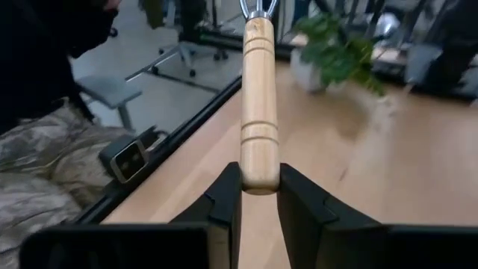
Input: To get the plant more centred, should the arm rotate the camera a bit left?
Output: no
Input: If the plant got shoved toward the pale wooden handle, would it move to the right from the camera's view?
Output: no
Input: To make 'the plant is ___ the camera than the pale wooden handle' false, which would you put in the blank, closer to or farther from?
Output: closer to
